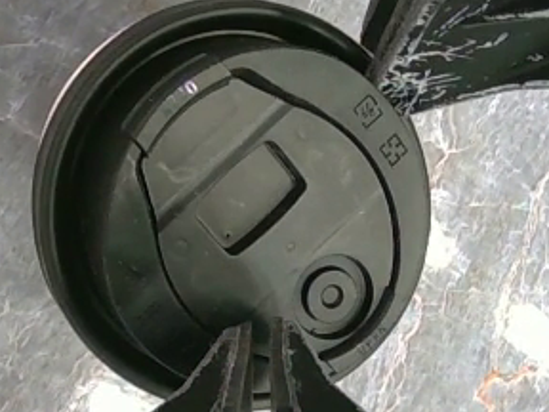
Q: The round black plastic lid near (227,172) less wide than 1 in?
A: no
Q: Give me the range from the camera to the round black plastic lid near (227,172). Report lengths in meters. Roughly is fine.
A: Looks like 0.14 m.
